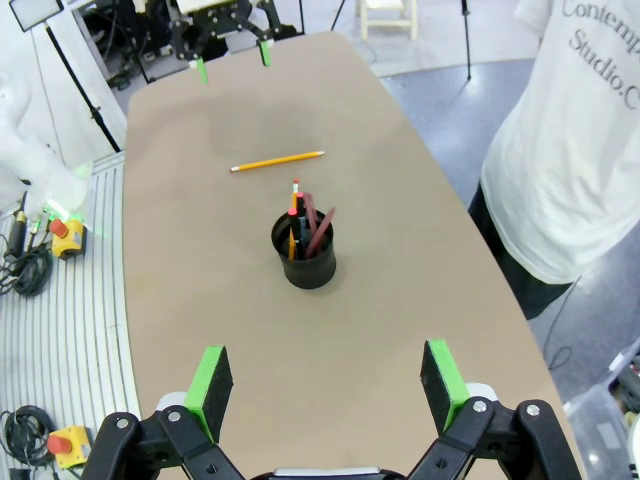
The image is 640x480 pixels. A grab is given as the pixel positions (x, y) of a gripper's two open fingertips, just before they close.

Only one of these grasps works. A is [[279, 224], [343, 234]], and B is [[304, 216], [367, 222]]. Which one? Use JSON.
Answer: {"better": "A", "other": "finger_hits_object"}

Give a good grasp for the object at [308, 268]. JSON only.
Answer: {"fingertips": [[286, 238], [338, 243]]}

